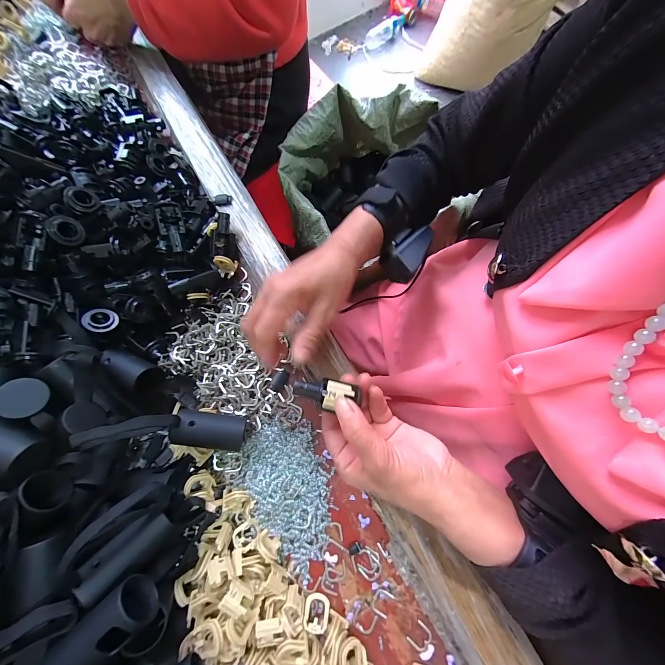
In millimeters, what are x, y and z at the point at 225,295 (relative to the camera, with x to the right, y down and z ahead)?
(-124, -43, 327)

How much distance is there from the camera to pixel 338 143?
58.2 centimetres

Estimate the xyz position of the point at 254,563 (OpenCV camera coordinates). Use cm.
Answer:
(-6.8, 19.9, 24.3)

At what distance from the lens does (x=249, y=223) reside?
1.121ft

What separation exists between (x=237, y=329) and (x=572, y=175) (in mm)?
303

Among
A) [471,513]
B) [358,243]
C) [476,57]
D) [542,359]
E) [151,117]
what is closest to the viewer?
[542,359]

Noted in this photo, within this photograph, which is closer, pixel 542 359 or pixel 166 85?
pixel 542 359

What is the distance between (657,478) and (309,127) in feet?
1.967

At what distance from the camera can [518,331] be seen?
0.176 m

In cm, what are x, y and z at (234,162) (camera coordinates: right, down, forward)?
(-18.8, -32.5, 53.6)

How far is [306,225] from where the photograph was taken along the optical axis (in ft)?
1.555

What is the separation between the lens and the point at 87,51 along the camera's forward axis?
44.6 centimetres

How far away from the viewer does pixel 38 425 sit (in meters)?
0.212

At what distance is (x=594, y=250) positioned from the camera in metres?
0.144

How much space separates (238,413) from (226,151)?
0.484 m

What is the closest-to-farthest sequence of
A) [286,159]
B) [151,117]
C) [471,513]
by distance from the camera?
[471,513] → [151,117] → [286,159]

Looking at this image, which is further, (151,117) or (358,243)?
(151,117)

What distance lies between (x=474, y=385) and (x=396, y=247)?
0.149 metres

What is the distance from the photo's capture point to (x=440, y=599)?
0.787ft

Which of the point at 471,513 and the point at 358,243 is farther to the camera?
the point at 358,243

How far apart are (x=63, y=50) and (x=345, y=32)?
1.432 metres

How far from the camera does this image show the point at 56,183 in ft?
0.935

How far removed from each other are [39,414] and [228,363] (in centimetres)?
14.6
